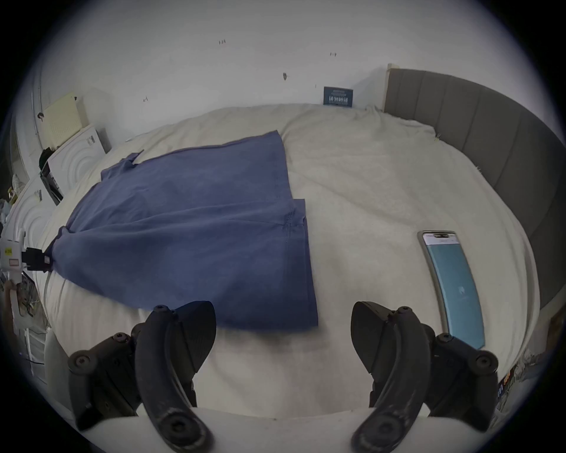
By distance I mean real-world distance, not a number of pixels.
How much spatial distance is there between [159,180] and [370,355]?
0.374 metres

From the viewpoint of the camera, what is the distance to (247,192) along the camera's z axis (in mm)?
210

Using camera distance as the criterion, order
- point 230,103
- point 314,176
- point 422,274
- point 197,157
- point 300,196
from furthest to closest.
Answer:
point 230,103
point 197,157
point 314,176
point 300,196
point 422,274

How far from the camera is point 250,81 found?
709 millimetres

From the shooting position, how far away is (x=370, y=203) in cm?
20.0

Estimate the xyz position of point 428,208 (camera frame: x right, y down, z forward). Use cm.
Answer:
(21.6, -2.7, 18.7)

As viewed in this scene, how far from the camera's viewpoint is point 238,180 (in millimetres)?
228

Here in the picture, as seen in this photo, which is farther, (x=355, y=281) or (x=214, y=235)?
(x=214, y=235)

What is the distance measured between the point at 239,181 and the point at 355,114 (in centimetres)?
57.5

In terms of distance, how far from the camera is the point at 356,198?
20.6 cm

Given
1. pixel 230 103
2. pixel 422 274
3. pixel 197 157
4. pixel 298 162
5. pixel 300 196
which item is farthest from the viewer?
pixel 230 103

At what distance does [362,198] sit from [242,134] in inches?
13.26

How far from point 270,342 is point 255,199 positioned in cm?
15.5

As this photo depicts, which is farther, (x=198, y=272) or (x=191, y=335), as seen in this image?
(x=198, y=272)

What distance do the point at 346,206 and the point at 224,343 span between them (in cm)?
19.6

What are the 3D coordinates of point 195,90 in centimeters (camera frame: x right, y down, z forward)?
(-54.1, -83.5, 71.4)

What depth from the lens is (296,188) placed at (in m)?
0.221

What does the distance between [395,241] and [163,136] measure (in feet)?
2.749

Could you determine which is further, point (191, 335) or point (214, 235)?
point (214, 235)

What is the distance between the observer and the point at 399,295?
125 mm

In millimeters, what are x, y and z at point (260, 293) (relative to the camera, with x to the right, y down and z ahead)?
(-19, 56, 133)

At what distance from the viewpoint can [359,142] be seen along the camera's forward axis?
312 mm

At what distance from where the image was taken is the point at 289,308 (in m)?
0.125
